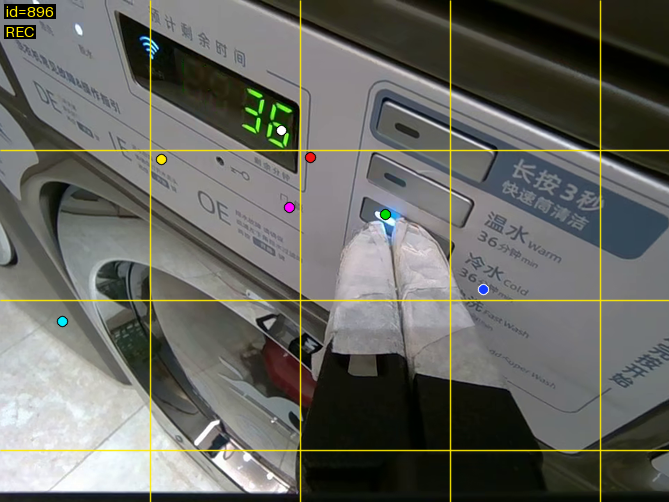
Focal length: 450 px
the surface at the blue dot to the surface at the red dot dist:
6.1 cm.
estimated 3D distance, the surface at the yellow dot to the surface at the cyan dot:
87.7 cm.
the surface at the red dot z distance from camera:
12.8 cm.
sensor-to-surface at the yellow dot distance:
17.4 cm.
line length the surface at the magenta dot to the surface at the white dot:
2.7 cm.
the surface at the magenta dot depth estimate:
14.7 cm.
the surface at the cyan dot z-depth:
89.6 cm.
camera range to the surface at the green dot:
12.6 cm.
